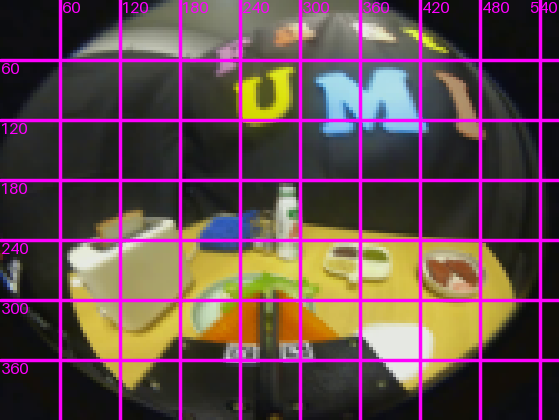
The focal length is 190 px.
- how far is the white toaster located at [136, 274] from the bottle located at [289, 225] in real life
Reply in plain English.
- Roughly 13.6 inches in a straight line.
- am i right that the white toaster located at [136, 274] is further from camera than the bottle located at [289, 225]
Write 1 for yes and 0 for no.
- 0
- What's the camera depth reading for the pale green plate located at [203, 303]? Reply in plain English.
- Looks like 11.2 inches.
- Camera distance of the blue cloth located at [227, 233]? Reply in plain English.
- Depth: 21.5 inches.
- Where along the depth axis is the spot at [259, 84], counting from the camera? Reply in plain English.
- Roughly 26.4 inches.
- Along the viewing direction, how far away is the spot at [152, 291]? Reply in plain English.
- That's 9.6 inches.
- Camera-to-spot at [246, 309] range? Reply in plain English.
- It's roughly 4.2 inches from the lens.
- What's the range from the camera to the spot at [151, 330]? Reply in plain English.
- It's 8.1 inches away.
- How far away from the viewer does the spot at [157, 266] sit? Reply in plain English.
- Estimated at 10.5 inches.
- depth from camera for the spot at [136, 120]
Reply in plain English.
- That's 27.5 inches.
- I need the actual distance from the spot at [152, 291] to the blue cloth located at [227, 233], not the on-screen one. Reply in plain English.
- Close to 12.6 inches.
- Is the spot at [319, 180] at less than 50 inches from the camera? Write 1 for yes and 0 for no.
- 1
